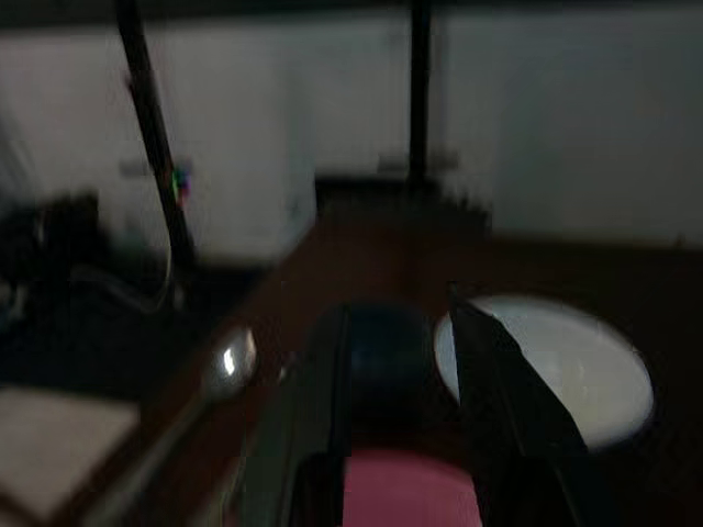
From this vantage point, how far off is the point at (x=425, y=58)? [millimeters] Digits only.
1178

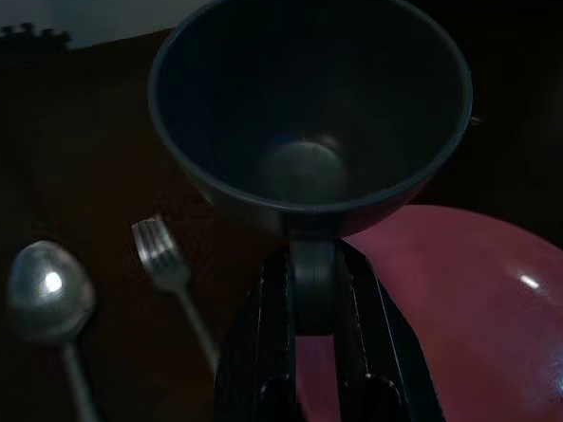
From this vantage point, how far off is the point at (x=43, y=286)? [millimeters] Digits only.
250

